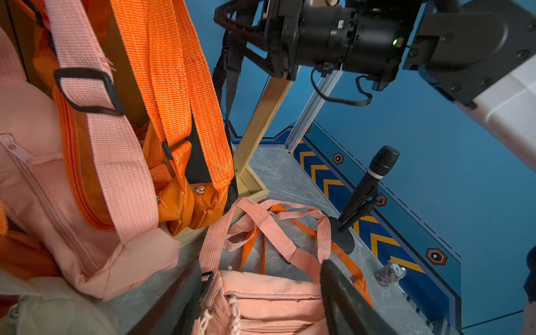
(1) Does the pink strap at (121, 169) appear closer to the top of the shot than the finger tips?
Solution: yes
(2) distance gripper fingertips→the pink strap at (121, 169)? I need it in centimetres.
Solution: 14.0 cm
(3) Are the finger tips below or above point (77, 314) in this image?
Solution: above
